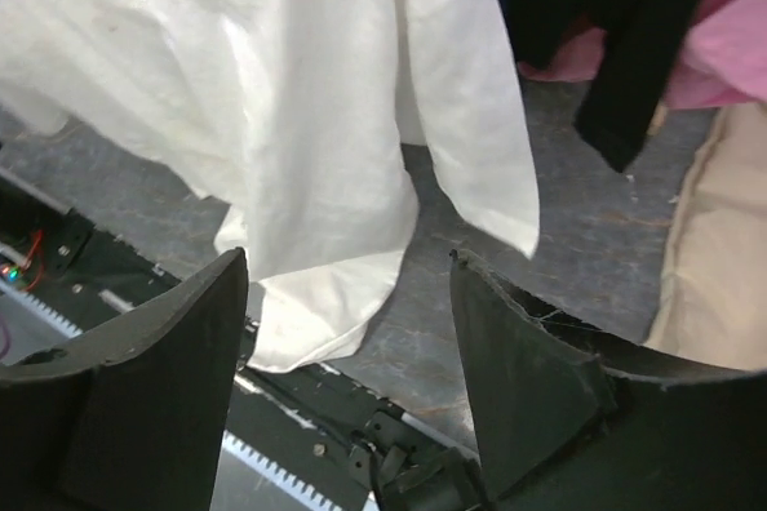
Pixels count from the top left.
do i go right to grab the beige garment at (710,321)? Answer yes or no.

Yes

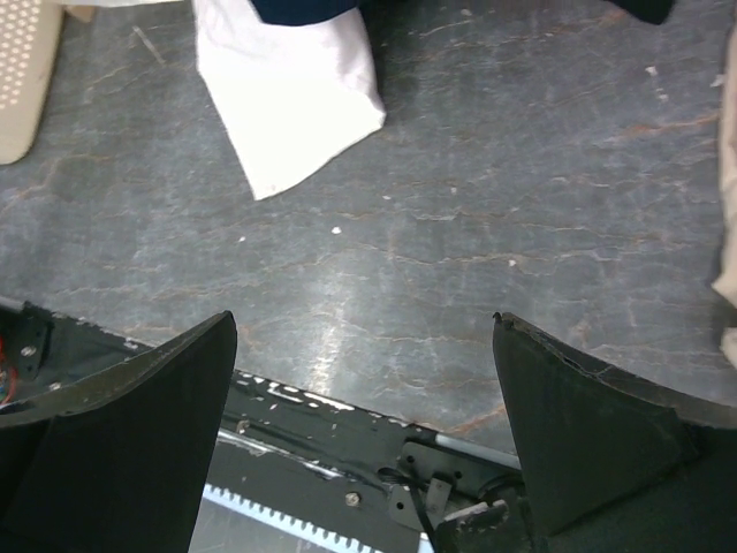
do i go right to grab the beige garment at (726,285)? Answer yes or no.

Yes

